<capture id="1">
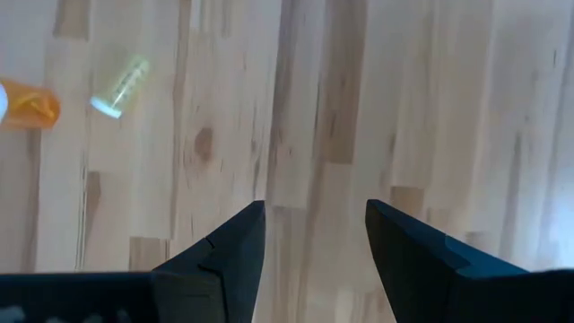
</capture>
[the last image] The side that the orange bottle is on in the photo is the left.
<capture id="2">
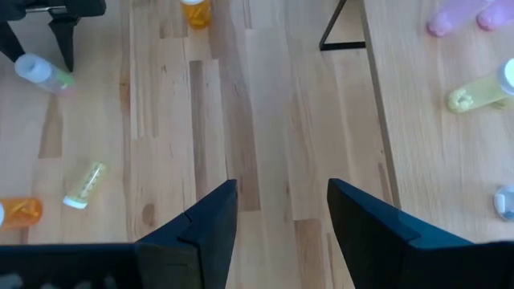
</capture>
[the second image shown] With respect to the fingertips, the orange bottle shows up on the left side of the frame.
